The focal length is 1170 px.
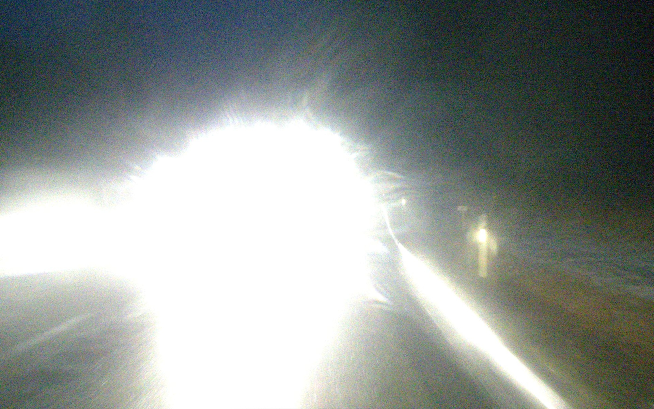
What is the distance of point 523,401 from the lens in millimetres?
8420

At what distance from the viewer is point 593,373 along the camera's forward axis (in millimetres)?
8774

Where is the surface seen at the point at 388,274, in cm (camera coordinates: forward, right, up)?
(2005, 110, -126)

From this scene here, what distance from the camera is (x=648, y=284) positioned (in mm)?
14095

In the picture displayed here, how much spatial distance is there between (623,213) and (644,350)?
14942mm

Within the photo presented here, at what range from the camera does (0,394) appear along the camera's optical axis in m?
8.42

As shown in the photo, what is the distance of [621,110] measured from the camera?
26.8 metres

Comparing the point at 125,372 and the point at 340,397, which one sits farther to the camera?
the point at 125,372

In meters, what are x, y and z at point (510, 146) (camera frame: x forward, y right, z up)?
(46.32, 7.36, 2.11)

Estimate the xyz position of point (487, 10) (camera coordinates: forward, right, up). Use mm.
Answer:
(34542, 4821, 5584)

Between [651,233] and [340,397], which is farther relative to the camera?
[651,233]

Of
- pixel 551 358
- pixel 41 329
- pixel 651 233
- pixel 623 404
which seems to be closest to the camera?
pixel 623 404

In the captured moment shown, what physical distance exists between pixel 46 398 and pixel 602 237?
675 inches

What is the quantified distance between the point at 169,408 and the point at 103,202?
23.4 m

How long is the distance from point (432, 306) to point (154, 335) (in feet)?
13.4

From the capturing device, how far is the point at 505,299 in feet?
46.9

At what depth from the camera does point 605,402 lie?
7474 millimetres

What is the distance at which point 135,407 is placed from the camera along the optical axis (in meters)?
8.02

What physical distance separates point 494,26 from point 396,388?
28.4 meters

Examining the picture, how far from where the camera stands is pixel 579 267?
17165 millimetres

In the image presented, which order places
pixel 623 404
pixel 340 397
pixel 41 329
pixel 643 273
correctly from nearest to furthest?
pixel 623 404, pixel 340 397, pixel 41 329, pixel 643 273

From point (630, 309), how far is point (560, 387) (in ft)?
14.4

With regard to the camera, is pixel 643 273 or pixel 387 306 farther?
pixel 643 273
